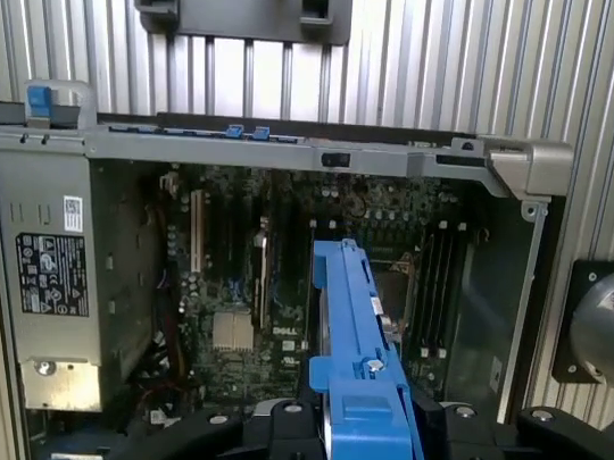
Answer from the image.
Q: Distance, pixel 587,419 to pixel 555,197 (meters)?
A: I get 0.408 m.
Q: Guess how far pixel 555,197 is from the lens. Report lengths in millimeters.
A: Close to 328 mm.
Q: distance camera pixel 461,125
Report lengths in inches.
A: Approximately 18.8 in.
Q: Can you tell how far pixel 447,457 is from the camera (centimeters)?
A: 9.5 cm or so.
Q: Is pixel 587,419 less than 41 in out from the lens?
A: Yes
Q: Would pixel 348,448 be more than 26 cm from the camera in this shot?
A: No
